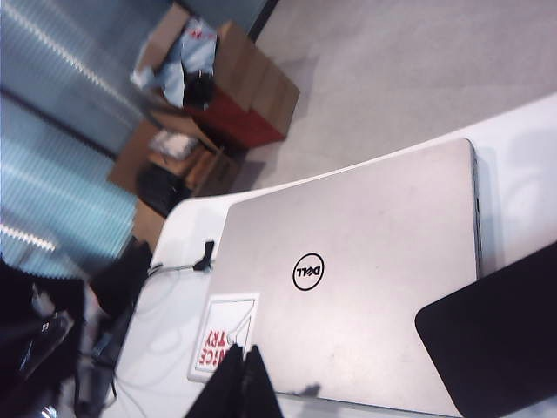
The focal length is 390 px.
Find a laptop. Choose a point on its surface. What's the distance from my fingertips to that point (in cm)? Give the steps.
Where the fingertips would meet: at (246, 361), depth ≈ 9.6 cm
Laptop: at (343, 252), depth ≈ 38.5 cm
Forward = object depth - fingertip depth = 38.5 - 9.6 = 28.9 cm
Right of the fingertips ≈ 6.7 cm
Down from the fingertips ≈ 0.7 cm
Total distance = sqrt(forward^2 + right^2 + down^2) = sqrt(28.9^2 + 6.7^2 + 0.7^2) = 29.7 cm
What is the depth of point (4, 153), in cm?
191.7
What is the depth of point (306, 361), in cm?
35.7
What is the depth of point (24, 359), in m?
0.30
